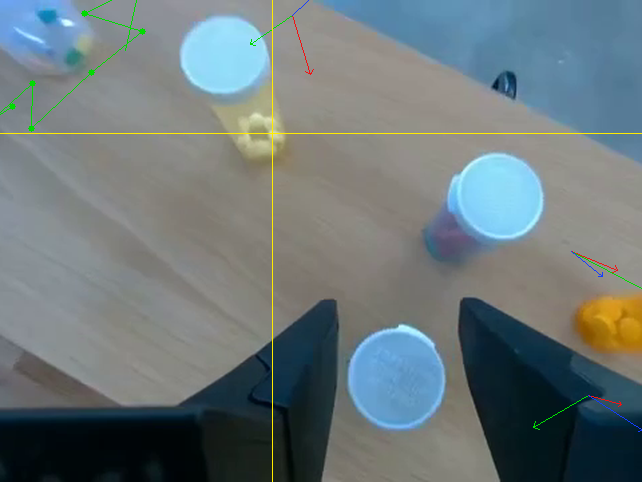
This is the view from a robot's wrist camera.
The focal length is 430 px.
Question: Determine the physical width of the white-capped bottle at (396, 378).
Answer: 27 mm

